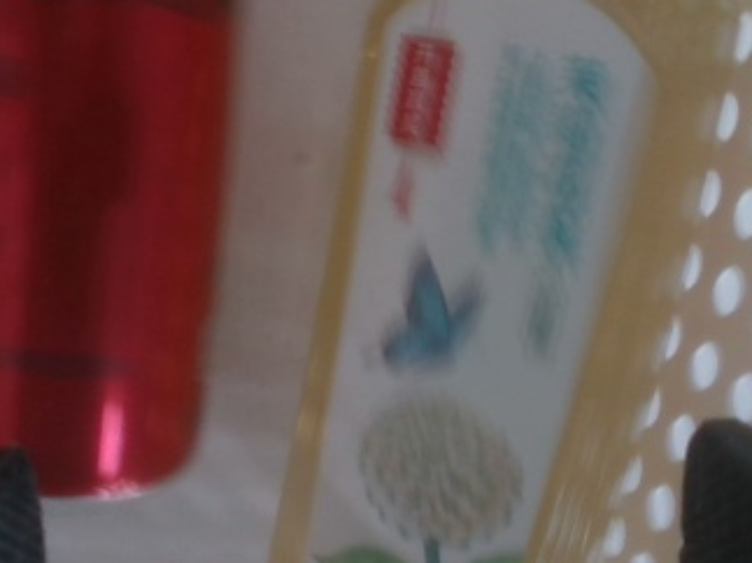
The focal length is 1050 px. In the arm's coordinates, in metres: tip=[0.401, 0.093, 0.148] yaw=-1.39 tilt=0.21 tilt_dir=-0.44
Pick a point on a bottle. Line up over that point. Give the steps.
Bottle: at (550, 29)
Where the gripper would land: (285, 273)
Error right in the picture ≈ 0.040 m
Error up in the picture ≈ 0.054 m
Picture right, in the arm's axes = (cos(yaw), sin(yaw)) = (cos(-1.39), sin(-1.39)) = (0.180, -0.984)
Picture up, in the arm's axes = (-sin(yaw), cos(yaw)) = (0.984, 0.180)
Move = error right * picture right + error up * picture up = 0.040 * (0.180, -0.984) + 0.054 * (0.984, 0.180) = (0.060, -0.030) m
New position = tip + move = (0.401, 0.093) + (0.060, -0.030) = (0.461, 0.063) m
Distance to move = sqrt(0.060^2 + (-0.030)^2) = 0.067 m
Lined up before the move (within 0.02 m)? 0.067 >= 0.02, so no
